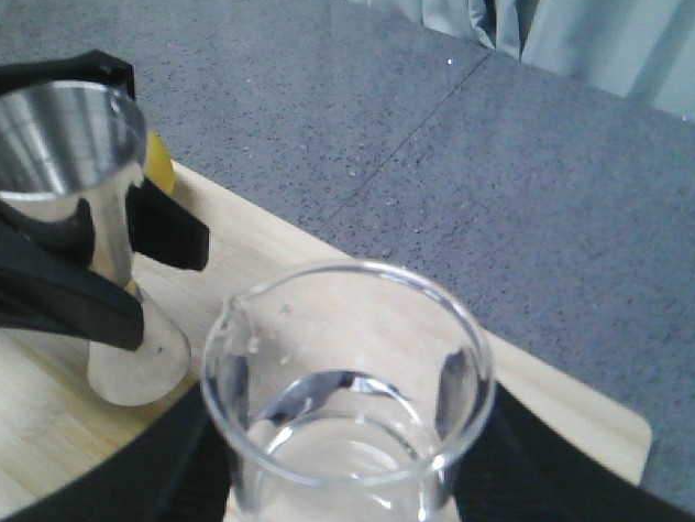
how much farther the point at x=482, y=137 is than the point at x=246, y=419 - 0.336 m
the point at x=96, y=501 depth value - 0.067 m
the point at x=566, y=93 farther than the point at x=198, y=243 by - 0.321 m
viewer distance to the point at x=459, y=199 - 0.392 m
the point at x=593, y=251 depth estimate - 0.368 m
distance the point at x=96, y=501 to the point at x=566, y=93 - 0.527 m
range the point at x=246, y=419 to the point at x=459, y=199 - 0.311 m
